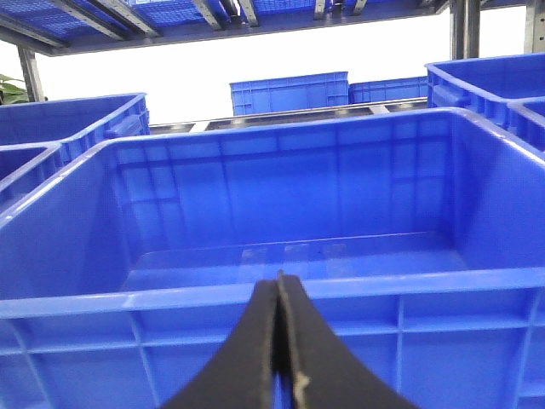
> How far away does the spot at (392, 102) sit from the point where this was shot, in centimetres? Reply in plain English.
The spot at (392, 102) is at a depth of 117.3 centimetres.
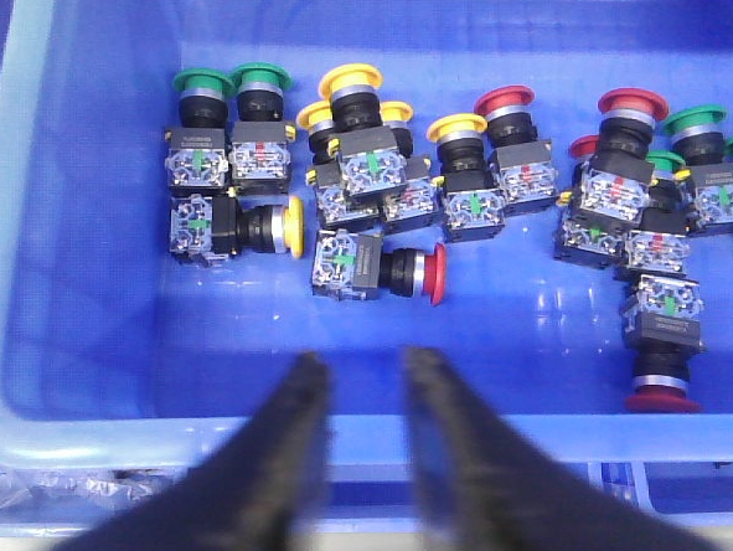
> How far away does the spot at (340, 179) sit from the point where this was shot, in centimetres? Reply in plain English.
The spot at (340, 179) is at a depth of 35.3 centimetres.
